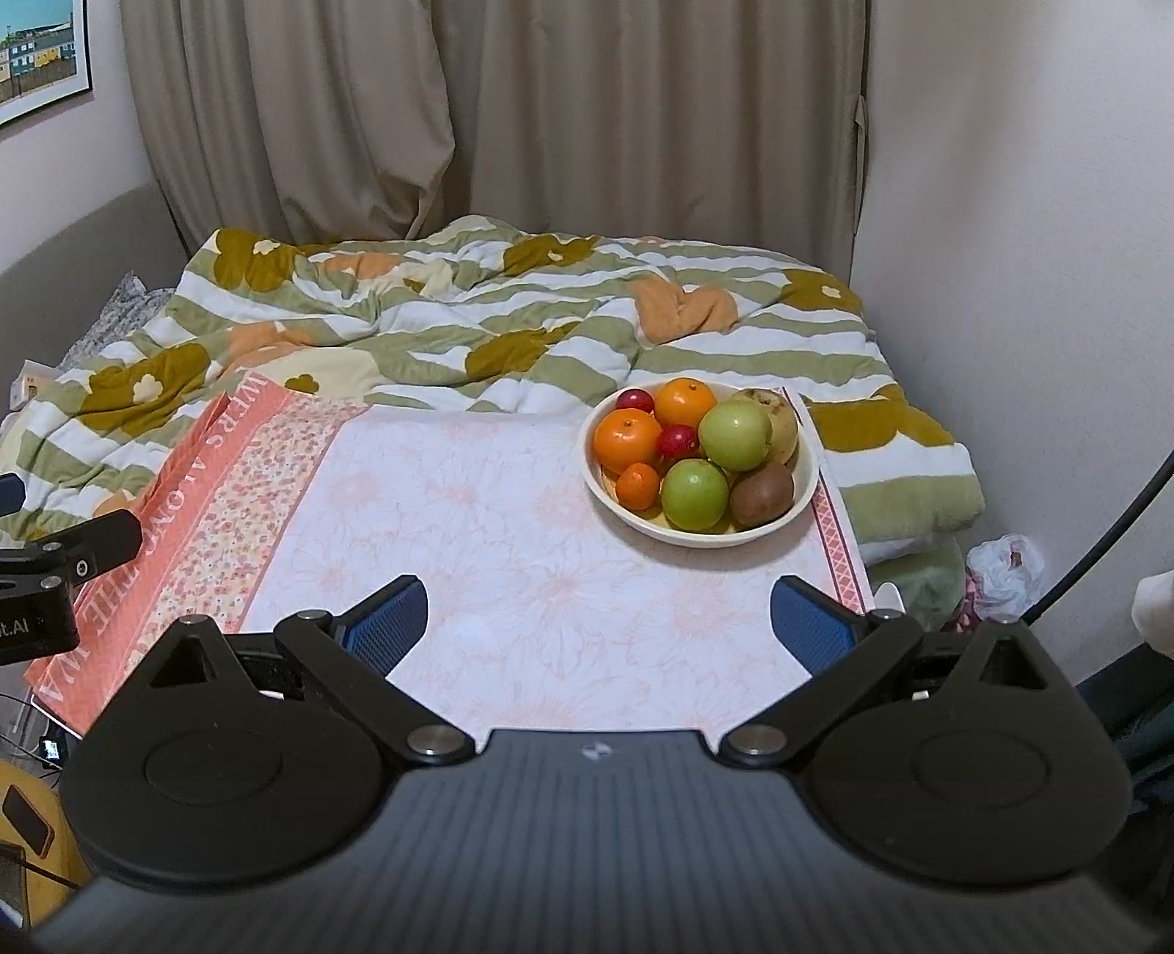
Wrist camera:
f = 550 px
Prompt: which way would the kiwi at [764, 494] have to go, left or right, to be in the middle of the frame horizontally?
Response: left

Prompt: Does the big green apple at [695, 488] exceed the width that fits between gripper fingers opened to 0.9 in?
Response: yes

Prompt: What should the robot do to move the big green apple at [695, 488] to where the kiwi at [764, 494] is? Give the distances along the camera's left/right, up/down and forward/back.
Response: right: 2 in, down: 0 in, back: 1 in

